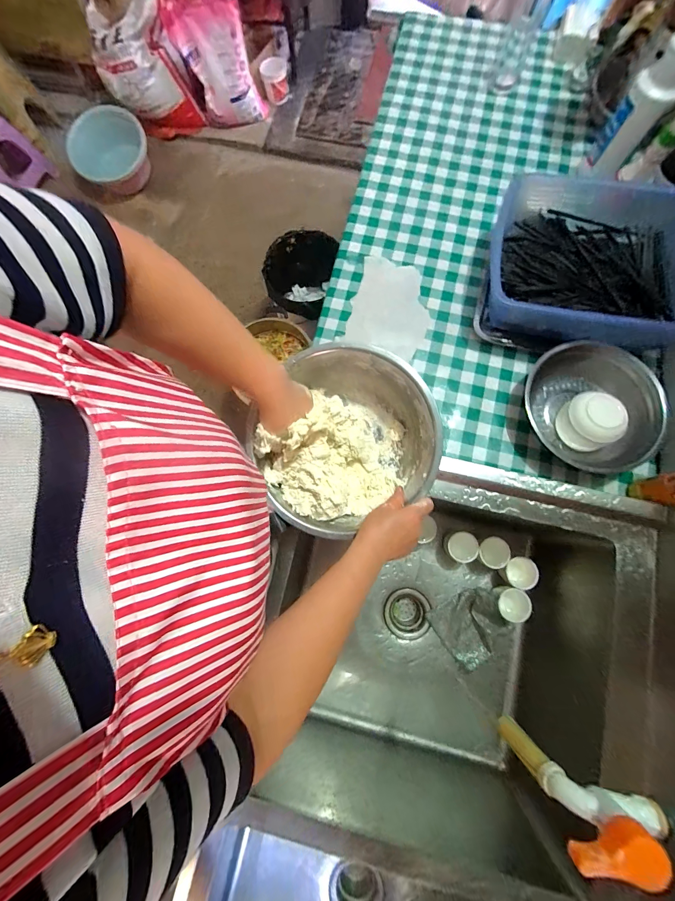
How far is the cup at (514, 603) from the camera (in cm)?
70.7
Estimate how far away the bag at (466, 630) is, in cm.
72.7
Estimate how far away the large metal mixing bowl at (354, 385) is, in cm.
50.6
